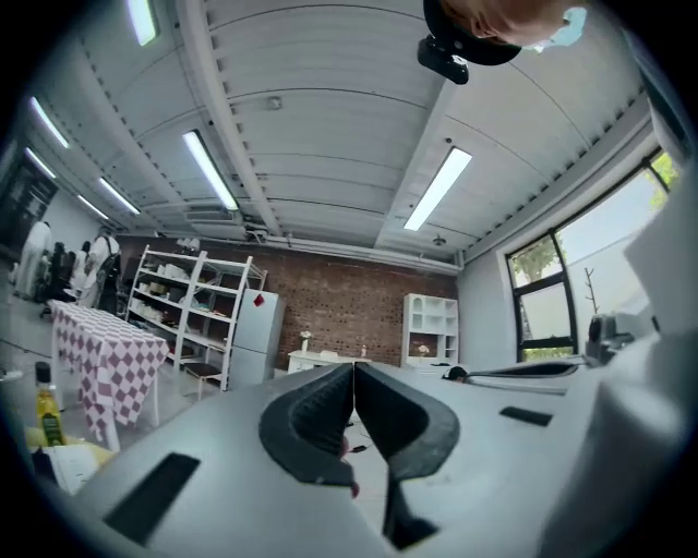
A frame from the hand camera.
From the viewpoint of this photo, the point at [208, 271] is 270.7 centimetres away.
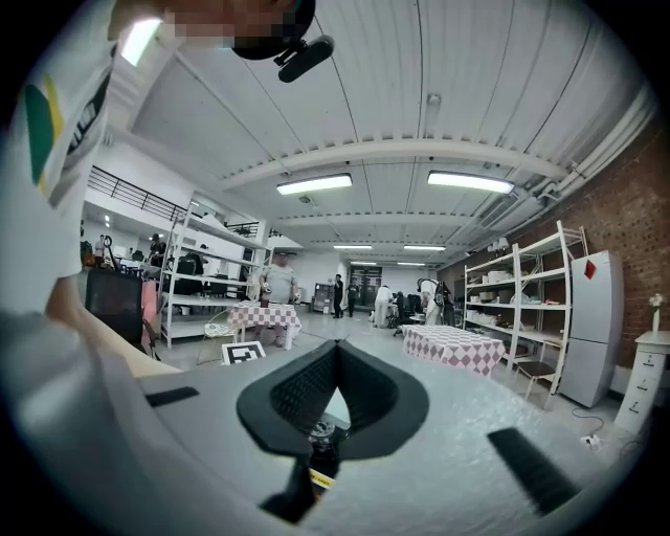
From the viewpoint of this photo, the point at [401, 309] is 383.3 centimetres away.
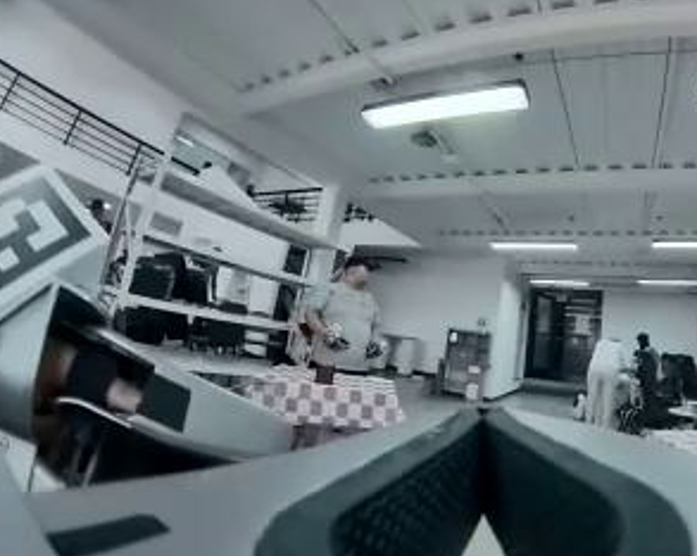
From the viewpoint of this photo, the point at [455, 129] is 294.5 centimetres away.
